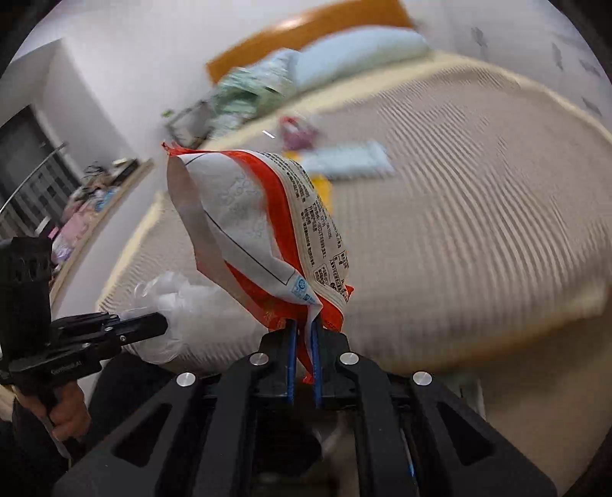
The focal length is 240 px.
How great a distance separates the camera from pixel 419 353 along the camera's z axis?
0.20 metres

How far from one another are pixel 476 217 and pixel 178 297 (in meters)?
0.32

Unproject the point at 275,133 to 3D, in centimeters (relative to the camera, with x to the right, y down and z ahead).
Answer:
(-10.4, -42.7, 76.0)

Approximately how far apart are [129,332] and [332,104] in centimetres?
95.1

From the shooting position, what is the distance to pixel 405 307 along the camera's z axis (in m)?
0.21

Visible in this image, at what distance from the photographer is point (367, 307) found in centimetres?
22.6

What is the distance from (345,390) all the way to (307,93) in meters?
1.40

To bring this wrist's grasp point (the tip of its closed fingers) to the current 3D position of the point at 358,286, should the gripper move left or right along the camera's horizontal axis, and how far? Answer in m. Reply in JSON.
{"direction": "right", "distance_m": 0.055}

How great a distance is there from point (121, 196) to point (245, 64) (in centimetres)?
144.1

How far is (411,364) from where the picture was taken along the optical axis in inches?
7.96

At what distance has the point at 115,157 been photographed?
53.54 inches

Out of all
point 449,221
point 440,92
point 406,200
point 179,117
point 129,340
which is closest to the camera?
point 129,340

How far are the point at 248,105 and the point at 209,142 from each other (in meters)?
0.41

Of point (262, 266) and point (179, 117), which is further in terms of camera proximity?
point (179, 117)

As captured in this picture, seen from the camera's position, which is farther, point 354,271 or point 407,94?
point 407,94

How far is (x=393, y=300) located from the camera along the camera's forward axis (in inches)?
8.63

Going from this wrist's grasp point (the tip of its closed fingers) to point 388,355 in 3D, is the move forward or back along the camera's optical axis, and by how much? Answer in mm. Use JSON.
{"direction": "forward", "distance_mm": 81}

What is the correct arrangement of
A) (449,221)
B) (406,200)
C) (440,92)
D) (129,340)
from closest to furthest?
(129,340) < (449,221) < (406,200) < (440,92)

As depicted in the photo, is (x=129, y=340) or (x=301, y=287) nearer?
(x=301, y=287)

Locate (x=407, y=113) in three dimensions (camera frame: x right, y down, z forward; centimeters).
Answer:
(26.2, -35.5, 47.9)

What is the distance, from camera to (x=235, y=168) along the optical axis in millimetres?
70

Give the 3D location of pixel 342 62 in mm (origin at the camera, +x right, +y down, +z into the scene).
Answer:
(203, -1036, 952)

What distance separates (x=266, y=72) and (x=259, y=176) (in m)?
1.25

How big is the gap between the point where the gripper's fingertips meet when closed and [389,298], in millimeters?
125

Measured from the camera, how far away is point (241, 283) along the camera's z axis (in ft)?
0.29

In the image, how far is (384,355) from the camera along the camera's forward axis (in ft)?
0.69

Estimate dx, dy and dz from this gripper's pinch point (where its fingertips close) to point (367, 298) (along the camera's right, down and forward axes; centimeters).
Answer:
(6.3, 0.9, 10.0)
